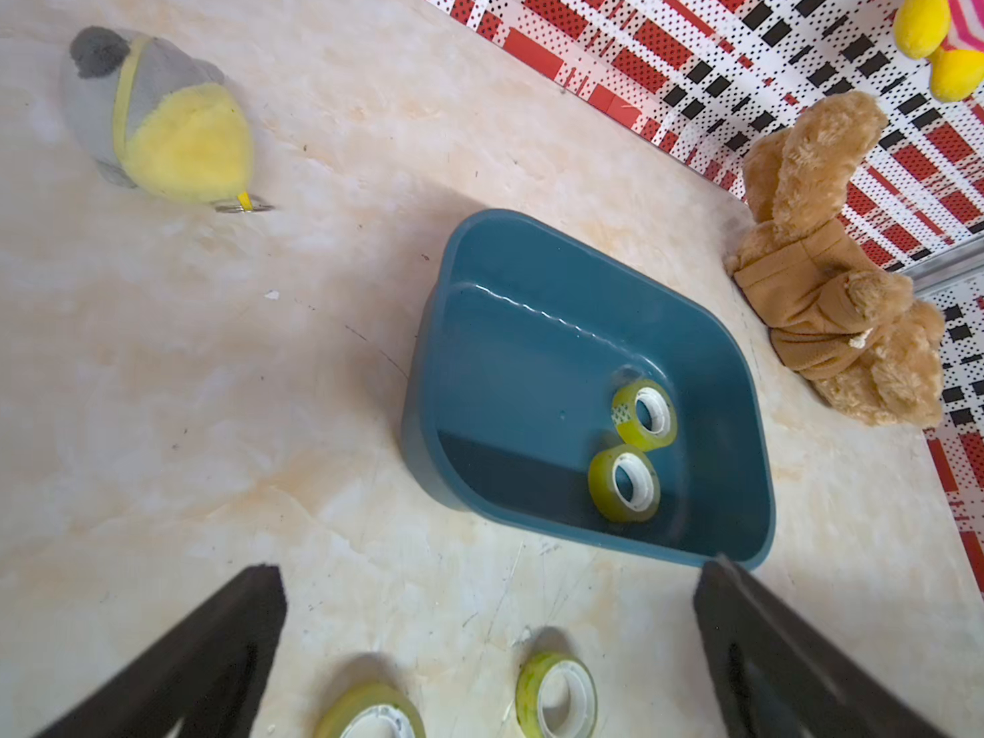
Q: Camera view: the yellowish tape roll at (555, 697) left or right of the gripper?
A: Right.
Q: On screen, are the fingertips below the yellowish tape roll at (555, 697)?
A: No.
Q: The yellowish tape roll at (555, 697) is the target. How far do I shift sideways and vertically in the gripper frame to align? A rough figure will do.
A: Right 0.04 meters, down 0.19 meters.
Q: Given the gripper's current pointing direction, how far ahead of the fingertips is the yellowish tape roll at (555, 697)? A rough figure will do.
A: 0.07 meters.
